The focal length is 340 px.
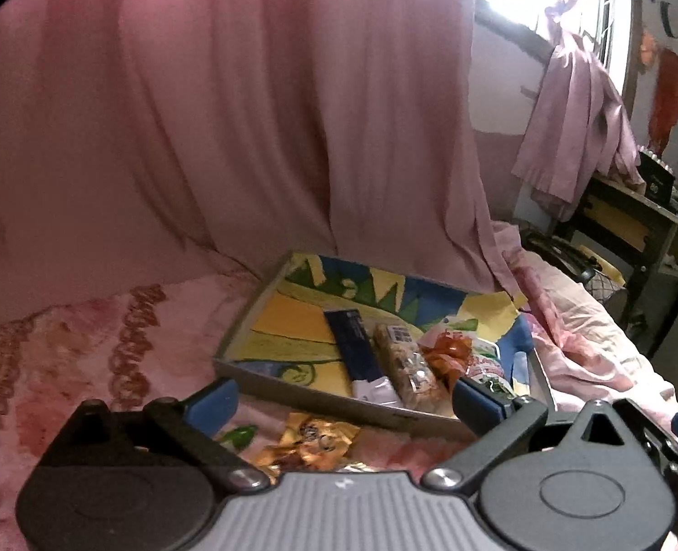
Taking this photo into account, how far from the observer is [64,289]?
1.052 feet

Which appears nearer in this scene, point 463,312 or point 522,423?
point 522,423

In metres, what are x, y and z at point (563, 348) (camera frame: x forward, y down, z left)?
(0.414, 0.104, -0.336)

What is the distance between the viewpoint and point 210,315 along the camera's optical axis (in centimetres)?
37.3

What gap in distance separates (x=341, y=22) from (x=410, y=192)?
0.322 meters

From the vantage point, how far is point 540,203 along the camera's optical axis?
0.805m

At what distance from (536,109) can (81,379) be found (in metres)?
0.994

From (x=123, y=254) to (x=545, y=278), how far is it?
0.690 metres

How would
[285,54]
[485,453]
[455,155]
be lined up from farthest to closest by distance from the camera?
[455,155] → [285,54] → [485,453]

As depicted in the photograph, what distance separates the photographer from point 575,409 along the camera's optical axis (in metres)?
0.330

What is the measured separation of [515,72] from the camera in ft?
1.987

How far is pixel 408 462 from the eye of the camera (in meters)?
0.262

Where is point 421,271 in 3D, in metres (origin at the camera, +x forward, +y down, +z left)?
(0.596, -0.009, -0.147)

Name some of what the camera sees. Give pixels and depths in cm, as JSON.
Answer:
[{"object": "shallow tray", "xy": [298, 394], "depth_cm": 28.0}, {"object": "golden wrapped snack", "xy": [309, 442], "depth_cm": 25.1}, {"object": "dark blue packet", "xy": [355, 347], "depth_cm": 36.9}, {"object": "orange wrapper", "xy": [450, 353], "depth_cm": 34.4}, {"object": "bed", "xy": [130, 333], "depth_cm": 31.0}]

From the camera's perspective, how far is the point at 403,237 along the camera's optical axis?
2.006ft

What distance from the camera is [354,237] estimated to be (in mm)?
611

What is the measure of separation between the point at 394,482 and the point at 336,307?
1.276ft

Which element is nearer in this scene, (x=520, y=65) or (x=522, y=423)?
(x=522, y=423)
